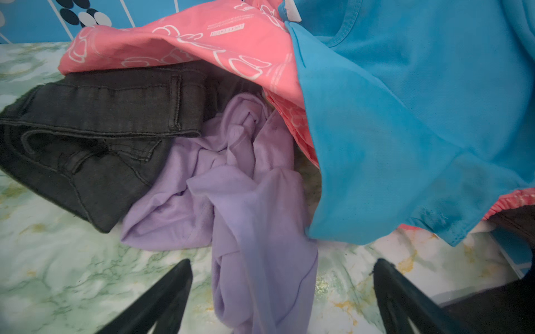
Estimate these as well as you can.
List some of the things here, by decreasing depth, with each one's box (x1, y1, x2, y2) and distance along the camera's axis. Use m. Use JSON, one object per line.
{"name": "black denim pants", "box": [0, 61, 260, 232], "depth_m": 0.208}
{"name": "pink printed garment", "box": [58, 0, 535, 219], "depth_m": 0.167}
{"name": "blue shirt", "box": [286, 0, 535, 245], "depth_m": 0.166}
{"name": "purple cloth garment", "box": [122, 93, 318, 334], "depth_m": 0.146}

